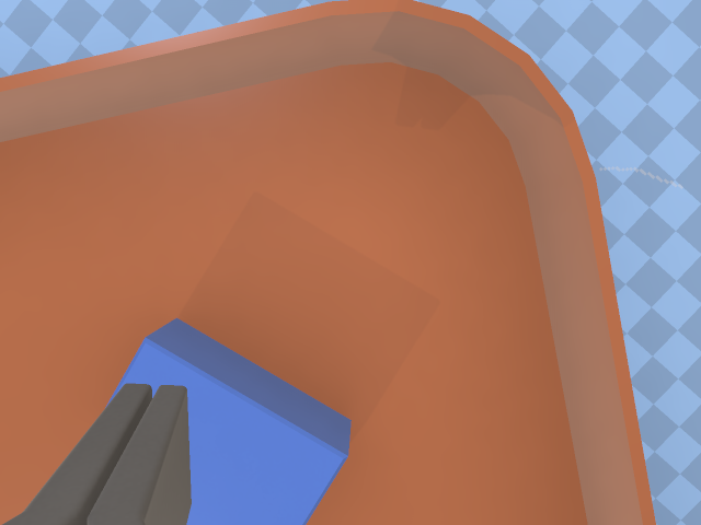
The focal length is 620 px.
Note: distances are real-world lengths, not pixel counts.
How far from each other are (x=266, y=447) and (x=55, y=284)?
68mm

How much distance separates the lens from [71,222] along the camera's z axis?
5.93 inches

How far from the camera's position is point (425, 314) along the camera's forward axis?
0.150 m

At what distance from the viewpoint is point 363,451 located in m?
0.154

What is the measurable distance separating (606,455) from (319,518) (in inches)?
2.80

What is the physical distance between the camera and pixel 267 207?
0.149 metres

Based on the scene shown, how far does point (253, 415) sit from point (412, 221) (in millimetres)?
57

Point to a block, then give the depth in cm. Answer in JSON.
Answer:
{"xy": [243, 431], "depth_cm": 13.1}

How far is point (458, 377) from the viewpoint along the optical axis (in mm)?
152

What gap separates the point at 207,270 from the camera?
0.495 feet

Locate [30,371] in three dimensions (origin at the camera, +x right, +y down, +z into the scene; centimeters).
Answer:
(-8.0, 2.7, 15.5)

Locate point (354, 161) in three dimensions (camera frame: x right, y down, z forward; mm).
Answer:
(1, -24, 147)

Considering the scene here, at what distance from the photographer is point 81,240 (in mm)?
151

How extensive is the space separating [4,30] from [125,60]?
0.064 meters

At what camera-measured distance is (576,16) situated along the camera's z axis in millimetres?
145

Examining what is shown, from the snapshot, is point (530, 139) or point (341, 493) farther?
point (341, 493)
